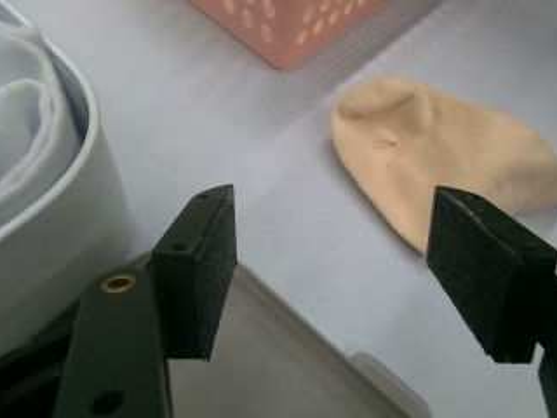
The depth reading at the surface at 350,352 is 16.5 centimetres.
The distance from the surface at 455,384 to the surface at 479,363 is 1.7 centimetres.
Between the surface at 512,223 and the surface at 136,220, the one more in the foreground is the surface at 512,223.
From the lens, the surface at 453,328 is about 17.5 centimetres away.
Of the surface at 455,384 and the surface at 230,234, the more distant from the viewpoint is the surface at 455,384.
